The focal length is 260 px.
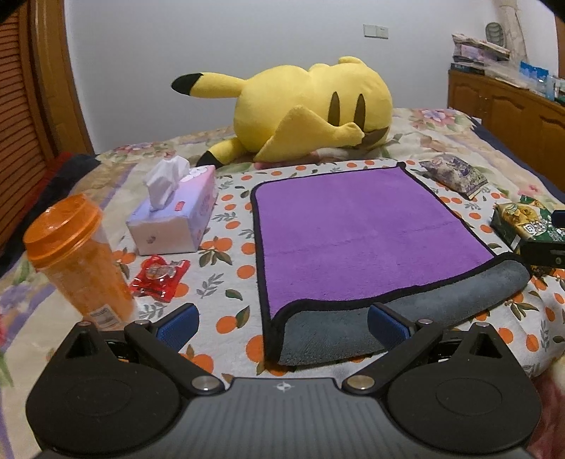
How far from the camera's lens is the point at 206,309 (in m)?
0.251

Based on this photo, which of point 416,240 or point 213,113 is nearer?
point 416,240

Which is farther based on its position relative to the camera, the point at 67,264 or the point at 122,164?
the point at 122,164

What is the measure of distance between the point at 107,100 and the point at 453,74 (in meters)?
2.390

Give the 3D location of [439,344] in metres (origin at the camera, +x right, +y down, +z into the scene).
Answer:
(0.060, 0.039, 0.084)

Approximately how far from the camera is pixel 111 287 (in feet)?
0.655

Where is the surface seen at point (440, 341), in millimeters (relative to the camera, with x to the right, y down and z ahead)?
(60, 38, 84)

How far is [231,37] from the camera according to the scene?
1.161 m

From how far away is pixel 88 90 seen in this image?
1.156 metres

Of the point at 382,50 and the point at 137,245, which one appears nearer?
the point at 137,245

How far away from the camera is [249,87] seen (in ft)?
1.656

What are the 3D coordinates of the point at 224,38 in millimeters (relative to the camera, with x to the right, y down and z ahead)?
(-357, -1204, 1158)

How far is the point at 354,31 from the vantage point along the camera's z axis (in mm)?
1183

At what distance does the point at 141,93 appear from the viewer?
1.280m

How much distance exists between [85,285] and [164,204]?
151 millimetres

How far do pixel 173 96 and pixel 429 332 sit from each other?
174.5 cm

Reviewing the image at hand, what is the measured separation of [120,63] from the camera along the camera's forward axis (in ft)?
3.641

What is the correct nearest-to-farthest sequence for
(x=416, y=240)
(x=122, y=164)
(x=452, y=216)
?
(x=416, y=240)
(x=452, y=216)
(x=122, y=164)

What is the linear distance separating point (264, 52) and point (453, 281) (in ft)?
5.192

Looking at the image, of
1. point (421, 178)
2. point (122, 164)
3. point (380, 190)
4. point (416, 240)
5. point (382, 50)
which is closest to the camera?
point (416, 240)

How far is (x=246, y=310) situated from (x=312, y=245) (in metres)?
0.112

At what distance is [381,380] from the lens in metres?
0.061

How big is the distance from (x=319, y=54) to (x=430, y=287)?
5.233ft
